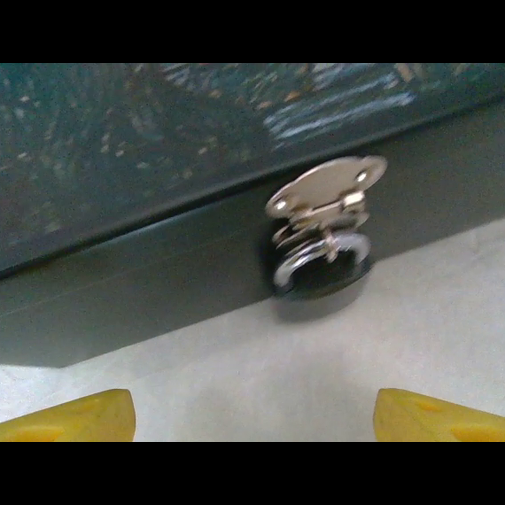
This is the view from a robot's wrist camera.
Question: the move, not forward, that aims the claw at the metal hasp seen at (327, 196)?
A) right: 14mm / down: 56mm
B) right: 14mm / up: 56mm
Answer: B) right: 14mm / up: 56mm

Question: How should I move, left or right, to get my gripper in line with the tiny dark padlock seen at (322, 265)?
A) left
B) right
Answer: B) right

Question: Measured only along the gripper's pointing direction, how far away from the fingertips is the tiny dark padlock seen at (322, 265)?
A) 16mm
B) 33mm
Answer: A) 16mm

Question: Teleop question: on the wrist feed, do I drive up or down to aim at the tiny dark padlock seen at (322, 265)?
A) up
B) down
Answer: A) up

